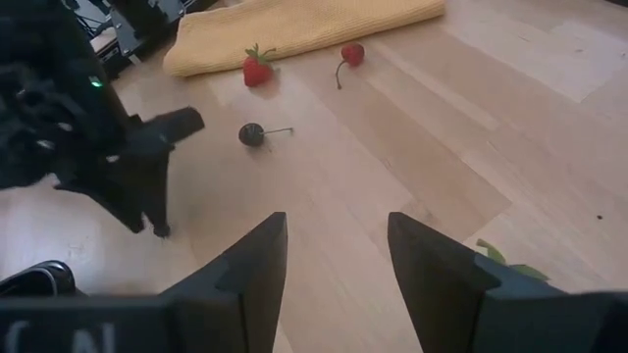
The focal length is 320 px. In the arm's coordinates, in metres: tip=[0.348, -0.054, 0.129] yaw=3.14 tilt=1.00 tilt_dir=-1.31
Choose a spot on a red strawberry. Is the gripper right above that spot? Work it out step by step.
Red strawberry: pixel (256, 67)
Where the gripper would land: (403, 309)
Error right in the picture ≈ -0.123 m
Error up in the picture ≈ 0.271 m
Picture right, in the arm's axes = (cos(yaw), sin(yaw)) = (cos(3.14), sin(3.14)) = (-1.000, 0.002)
Picture up, in the arm's axes = (-sin(yaw), cos(yaw)) = (-0.002, -1.000)
Move = error right * picture right + error up * picture up = -0.123 * (-1.000, 0.002) + 0.271 * (-0.002, -1.000) = (0.122, -0.271) m
New position = tip + move = (0.348, -0.054) + (0.122, -0.271) = (0.470, -0.325) m
Length of the move = sqrt(0.122^2 + (-0.271)^2) = 0.297 m
Lined up (within 0.02 m)? 0.297 >= 0.02, so no
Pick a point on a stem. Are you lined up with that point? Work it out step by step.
Stem: pixel (343, 62)
Where the gripper would land: (403, 309)
Error right in the picture ≈ -0.023 m
Error up in the picture ≈ 0.262 m
Picture right, in the arm's axes = (cos(yaw), sin(yaw)) = (cos(3.14), sin(3.14)) = (-1.000, 0.002)
Picture up, in the arm's axes = (-sin(yaw), cos(yaw)) = (-0.002, -1.000)
Move = error right * picture right + error up * picture up = -0.023 * (-1.000, 0.002) + 0.262 * (-0.002, -1.000) = (0.022, -0.262) m
New position = tip + move = (0.348, -0.054) + (0.022, -0.262) = (0.370, -0.316) m
Length of the move = sqrt(0.022^2 + (-0.262)^2) = 0.263 m
Lined up (within 0.02 m)? 0.263 >= 0.02, so no
